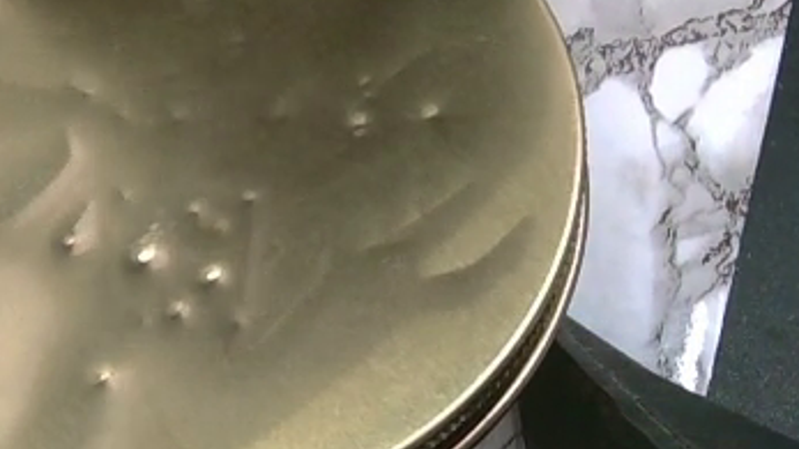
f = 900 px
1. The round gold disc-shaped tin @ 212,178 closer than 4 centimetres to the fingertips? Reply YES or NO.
NO.
